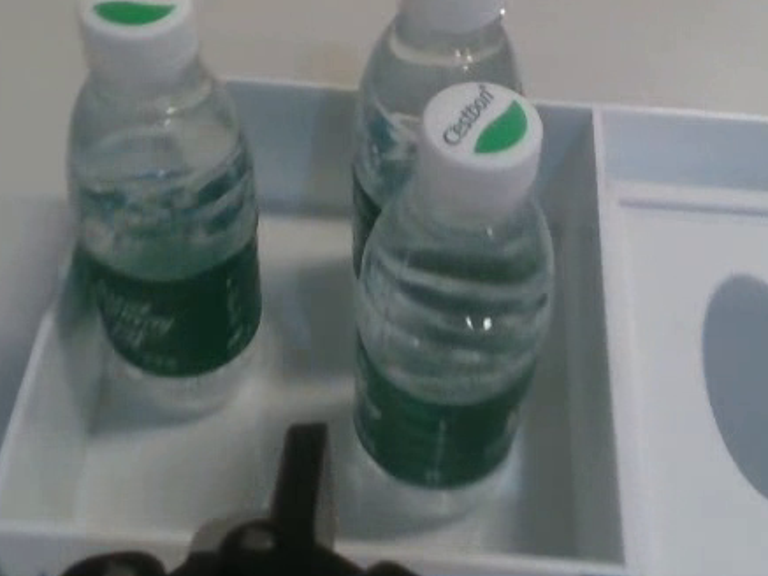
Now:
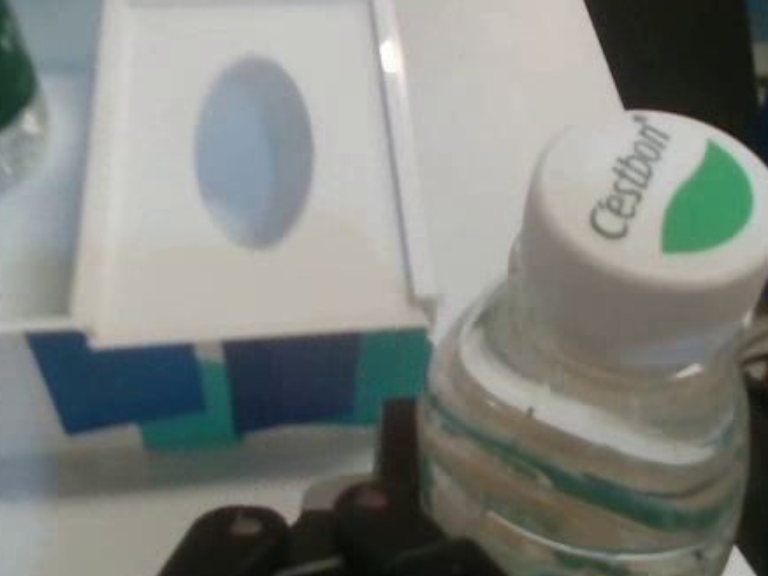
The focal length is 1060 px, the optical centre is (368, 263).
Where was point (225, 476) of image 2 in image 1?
out of view
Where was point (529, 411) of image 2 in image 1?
out of view
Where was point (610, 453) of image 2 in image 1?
out of view
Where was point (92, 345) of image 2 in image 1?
out of view
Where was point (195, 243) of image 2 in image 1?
[724, 491]
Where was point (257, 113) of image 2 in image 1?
[758, 342]
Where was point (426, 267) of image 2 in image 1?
out of view
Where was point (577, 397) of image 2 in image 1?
out of view
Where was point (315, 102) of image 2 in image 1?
out of view
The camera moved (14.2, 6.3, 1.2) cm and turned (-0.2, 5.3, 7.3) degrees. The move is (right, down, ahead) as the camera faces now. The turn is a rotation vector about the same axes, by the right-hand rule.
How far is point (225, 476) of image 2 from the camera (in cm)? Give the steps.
In image 1: out of view, so can't triangulate
Depth ~ 36.4 cm
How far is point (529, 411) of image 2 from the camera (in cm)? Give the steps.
In image 1: out of view, so can't triangulate
Depth ~ 14.6 cm
